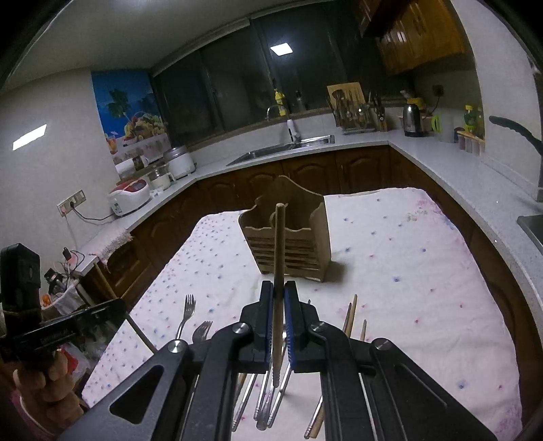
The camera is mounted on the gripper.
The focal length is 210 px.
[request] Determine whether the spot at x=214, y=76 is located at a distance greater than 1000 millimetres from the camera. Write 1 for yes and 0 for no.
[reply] 1
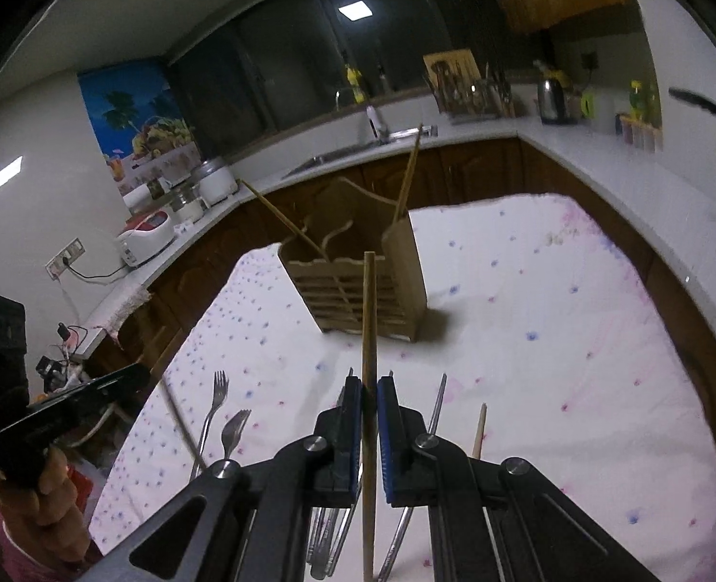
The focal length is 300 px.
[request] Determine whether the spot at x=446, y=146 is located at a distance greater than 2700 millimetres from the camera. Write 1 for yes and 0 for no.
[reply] 0
